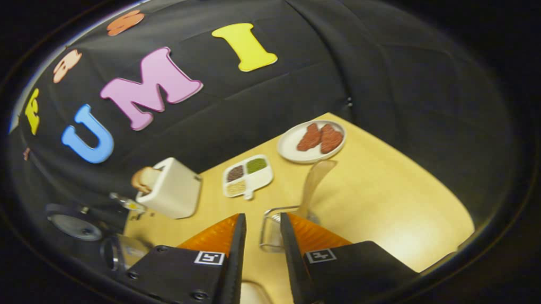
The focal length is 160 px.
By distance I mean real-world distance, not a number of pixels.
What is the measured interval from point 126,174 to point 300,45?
1.017m

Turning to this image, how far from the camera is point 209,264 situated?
0.180 feet

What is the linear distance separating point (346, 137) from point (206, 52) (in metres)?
0.531

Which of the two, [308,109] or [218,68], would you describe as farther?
[308,109]

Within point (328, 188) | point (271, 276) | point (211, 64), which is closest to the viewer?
point (271, 276)

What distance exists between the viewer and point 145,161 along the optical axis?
1.760 feet

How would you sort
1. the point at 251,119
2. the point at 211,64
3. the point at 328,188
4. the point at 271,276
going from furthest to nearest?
the point at 251,119 > the point at 211,64 > the point at 328,188 > the point at 271,276

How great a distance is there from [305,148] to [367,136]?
182 mm

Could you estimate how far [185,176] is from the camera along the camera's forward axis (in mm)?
442

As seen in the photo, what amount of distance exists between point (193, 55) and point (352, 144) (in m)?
0.573

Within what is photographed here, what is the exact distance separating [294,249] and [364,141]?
380mm

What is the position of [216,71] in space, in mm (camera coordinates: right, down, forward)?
(-174, -312, 447)

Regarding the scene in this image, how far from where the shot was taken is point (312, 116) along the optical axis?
2.171 feet

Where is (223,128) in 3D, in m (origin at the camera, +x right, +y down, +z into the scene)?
(-0.175, -0.099, 0.579)

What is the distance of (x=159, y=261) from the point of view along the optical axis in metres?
0.045

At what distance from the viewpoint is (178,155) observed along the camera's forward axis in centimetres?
57.3

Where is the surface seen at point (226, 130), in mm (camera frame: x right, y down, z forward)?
(-164, -93, 586)

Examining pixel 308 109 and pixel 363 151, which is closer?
pixel 363 151

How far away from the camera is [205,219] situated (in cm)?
36.7

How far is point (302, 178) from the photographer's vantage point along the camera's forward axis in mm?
355

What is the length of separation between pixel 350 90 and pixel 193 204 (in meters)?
0.812

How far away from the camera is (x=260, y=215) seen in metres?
0.318

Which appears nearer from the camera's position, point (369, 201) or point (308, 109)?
point (369, 201)
